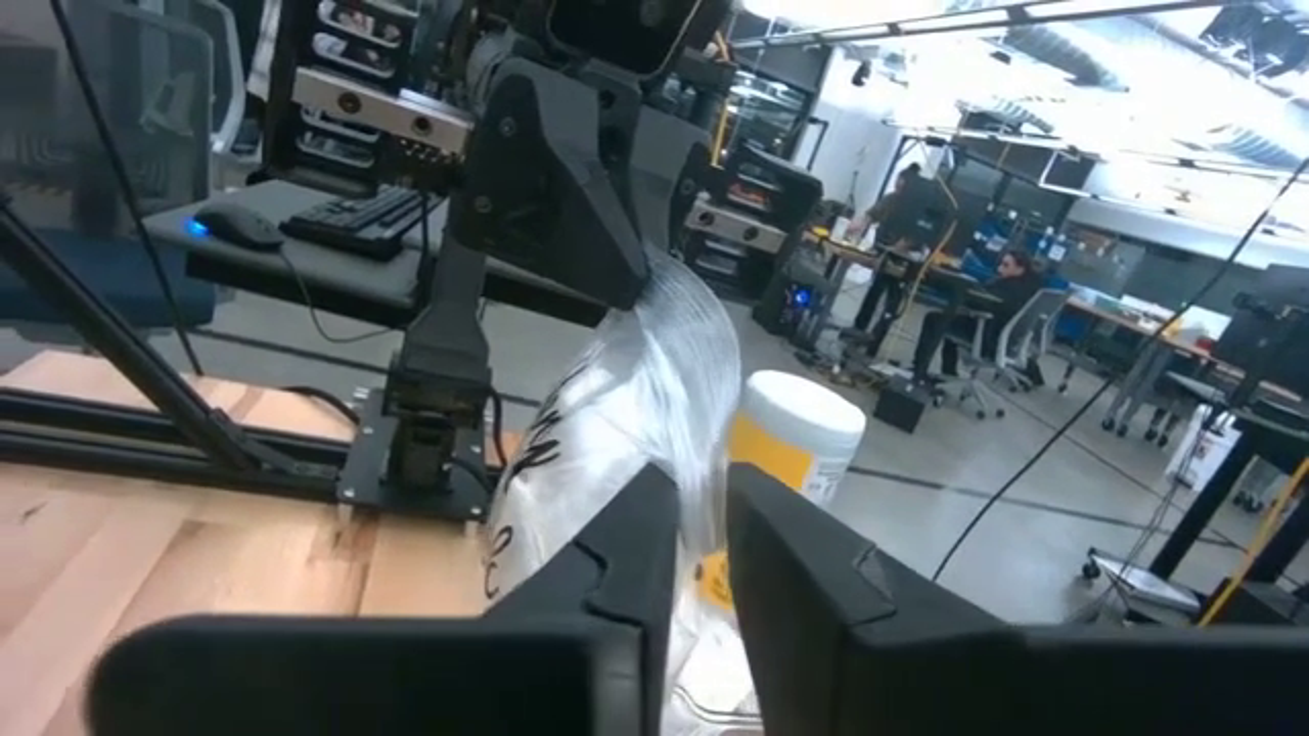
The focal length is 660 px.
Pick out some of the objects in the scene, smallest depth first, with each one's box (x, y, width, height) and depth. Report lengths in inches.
1. yellow bottle: [697, 370, 170, 241]; 20.9 in
2. black computer mouse: [188, 202, 96, 49]; 34.4 in
3. gray desk: [145, 182, 458, 145]; 35.0 in
4. office chair: [0, 0, 217, 346]; 68.7 in
5. gray desk: [1149, 374, 160, 209]; 91.7 in
6. computer monitor: [1211, 266, 98, 131]; 96.7 in
7. computer monitor: [877, 176, 80, 71]; 184.9 in
8. computer monitor: [943, 190, 47, 68]; 184.9 in
9. office chair: [939, 288, 129, 131]; 206.4 in
10. office chair: [998, 288, 72, 102]; 206.5 in

